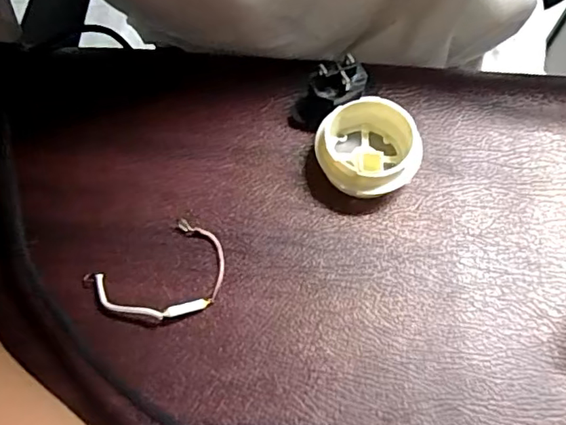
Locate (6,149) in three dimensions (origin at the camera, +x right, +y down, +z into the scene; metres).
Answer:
(-0.128, -0.029, 0.243)

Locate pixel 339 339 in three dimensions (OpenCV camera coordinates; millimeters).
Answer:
(24, 54, 230)

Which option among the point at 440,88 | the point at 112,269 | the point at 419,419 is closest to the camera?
the point at 419,419

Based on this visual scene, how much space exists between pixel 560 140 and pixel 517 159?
2.4 cm

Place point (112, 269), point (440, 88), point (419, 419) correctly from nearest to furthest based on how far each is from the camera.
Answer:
point (419, 419) → point (112, 269) → point (440, 88)

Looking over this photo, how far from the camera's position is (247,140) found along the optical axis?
270 mm

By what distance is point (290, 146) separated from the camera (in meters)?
0.27

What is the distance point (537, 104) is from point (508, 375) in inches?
5.40

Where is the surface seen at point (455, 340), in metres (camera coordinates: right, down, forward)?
(0.072, 0.053, 0.230)

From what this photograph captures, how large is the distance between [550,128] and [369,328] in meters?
0.14

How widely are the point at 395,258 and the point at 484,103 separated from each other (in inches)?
3.86

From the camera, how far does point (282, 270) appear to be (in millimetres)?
243

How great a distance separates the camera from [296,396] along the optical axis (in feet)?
0.72

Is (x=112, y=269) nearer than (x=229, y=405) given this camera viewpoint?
No

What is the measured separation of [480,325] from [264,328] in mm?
91

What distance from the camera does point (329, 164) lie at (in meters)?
0.24

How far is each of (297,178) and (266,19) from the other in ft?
0.25

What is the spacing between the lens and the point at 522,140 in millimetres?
270

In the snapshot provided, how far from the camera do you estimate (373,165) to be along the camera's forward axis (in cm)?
23.6

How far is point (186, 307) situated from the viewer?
0.750ft

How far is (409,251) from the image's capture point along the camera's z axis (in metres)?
0.25

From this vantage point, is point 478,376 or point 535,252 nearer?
point 478,376

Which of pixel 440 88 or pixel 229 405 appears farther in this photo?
pixel 440 88
